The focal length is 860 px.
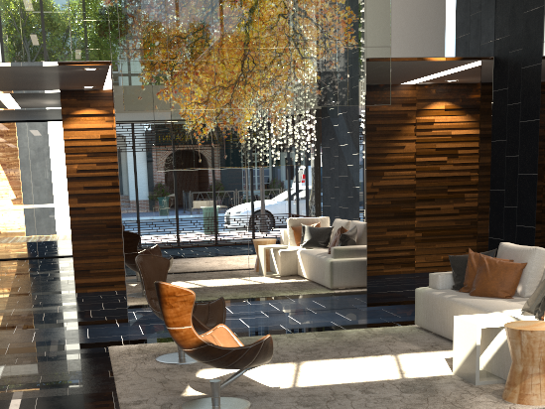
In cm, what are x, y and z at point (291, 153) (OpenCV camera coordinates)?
(19, -50, 892)

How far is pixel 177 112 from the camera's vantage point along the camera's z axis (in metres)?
8.66

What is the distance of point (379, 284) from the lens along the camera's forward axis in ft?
39.9

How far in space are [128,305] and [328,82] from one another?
320cm

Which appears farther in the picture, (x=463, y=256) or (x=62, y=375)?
(x=463, y=256)

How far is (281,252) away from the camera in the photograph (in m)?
9.87

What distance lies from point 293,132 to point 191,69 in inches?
46.5

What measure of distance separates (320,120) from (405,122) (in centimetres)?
362

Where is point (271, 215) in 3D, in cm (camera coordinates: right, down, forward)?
(-1, 14, 984)

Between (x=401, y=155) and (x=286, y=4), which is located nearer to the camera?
(x=286, y=4)

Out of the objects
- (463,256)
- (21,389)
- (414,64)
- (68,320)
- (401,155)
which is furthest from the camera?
(401,155)

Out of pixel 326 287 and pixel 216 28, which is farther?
pixel 326 287

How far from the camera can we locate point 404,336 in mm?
8228

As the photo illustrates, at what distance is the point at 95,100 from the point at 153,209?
3.28m

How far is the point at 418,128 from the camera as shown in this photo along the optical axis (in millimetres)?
13280

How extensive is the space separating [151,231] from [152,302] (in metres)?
2.29

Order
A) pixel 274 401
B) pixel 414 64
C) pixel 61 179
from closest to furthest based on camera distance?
pixel 274 401 < pixel 414 64 < pixel 61 179

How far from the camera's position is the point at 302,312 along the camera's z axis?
9900mm

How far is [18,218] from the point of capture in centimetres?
1799

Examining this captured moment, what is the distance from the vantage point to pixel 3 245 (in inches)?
706

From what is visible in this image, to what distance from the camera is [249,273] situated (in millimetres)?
9801

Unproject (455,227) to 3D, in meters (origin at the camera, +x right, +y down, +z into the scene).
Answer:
(2.82, 0.38, 13.49)

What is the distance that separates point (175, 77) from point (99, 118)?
3.90 meters
